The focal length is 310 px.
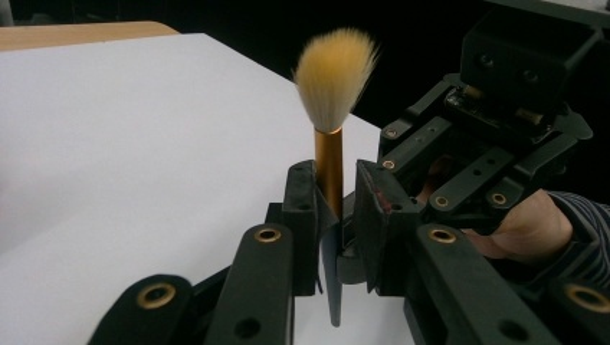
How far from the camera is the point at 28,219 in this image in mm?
199

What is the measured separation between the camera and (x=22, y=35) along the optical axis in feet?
1.28

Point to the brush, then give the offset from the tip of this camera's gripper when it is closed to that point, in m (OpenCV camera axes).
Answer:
(331, 114), offset (-0.003, -0.022, -0.028)

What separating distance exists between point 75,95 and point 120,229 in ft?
0.60

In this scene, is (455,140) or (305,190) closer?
(305,190)

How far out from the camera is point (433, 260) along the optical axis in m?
0.06

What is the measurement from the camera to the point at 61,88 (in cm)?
31.4

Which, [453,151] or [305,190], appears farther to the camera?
[453,151]

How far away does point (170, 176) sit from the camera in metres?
0.27

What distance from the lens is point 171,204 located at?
24.9 centimetres

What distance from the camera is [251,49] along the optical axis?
3.040 feet

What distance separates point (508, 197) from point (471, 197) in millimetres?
14

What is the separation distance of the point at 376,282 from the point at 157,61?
17.63 inches

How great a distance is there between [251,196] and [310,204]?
21.8 cm

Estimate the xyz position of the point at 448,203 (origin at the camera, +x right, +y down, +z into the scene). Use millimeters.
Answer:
(57, 12, 123)

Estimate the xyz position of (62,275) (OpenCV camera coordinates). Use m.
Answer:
(-0.141, 0.060, 0.181)

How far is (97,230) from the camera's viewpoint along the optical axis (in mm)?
210

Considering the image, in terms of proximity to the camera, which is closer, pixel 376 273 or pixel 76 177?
pixel 376 273
